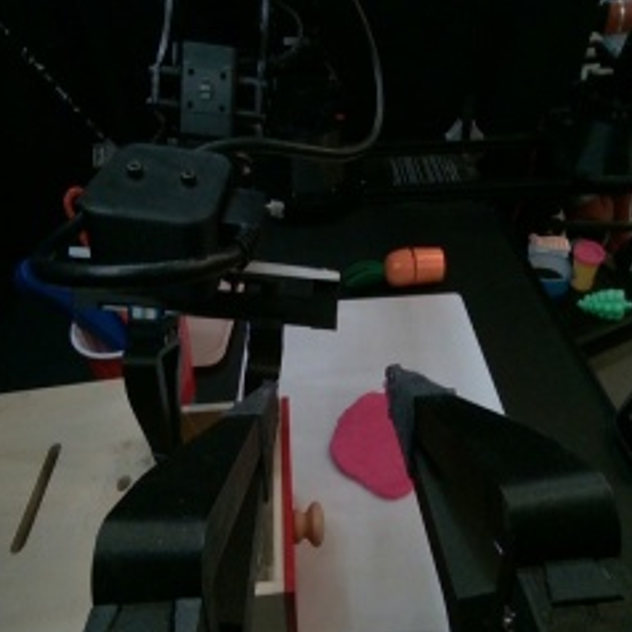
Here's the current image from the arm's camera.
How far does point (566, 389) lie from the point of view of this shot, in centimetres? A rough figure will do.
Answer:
approx. 41 centimetres
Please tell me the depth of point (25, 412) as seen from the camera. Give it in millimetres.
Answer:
approx. 284 millimetres
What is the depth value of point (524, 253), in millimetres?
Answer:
approx. 572 millimetres
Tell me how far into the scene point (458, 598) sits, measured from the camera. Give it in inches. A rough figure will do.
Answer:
approx. 4 inches
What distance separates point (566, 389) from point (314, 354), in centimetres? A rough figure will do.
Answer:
approx. 26 centimetres
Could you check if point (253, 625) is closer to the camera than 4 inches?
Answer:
no
